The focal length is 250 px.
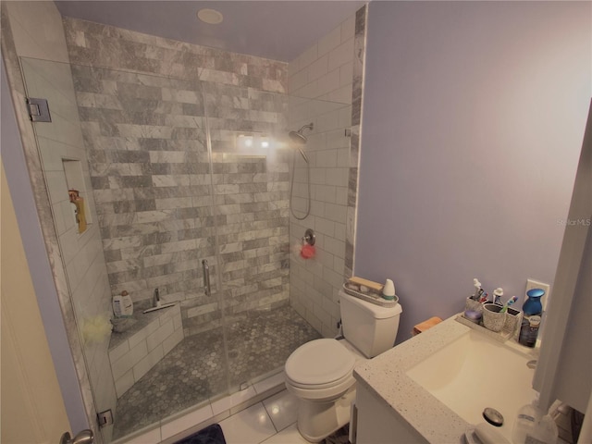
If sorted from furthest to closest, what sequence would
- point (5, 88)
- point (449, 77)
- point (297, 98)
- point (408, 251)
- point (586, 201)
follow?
point (297, 98) → point (408, 251) → point (449, 77) → point (5, 88) → point (586, 201)

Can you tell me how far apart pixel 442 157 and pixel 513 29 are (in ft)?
1.81

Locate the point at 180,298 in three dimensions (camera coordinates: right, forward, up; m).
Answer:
(-1.06, 2.27, -0.70)

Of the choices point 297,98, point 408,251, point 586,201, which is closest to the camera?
point 586,201

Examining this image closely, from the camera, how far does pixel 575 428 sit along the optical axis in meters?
0.65

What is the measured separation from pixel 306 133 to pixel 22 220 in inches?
74.1

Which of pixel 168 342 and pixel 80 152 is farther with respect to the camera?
pixel 168 342

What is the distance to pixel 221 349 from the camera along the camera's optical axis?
2.13 metres

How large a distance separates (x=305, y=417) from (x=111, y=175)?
2180 millimetres

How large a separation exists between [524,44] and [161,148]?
228cm

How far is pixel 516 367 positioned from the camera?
0.96 metres

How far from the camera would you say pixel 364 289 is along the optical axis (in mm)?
1645

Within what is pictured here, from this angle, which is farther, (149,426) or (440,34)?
(149,426)

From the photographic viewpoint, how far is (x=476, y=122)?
1157mm

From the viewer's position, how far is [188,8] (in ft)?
5.24

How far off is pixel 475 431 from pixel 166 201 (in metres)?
2.27

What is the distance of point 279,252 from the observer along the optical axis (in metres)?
2.63

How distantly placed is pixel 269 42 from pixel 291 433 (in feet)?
9.37

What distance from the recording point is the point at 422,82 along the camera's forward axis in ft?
4.42

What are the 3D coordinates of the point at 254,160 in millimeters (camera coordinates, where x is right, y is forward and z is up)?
(-393, 2344, 587)

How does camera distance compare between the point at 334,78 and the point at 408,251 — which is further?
the point at 334,78

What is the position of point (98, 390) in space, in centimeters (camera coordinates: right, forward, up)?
(-113, 140, -96)

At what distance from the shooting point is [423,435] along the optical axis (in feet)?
2.13
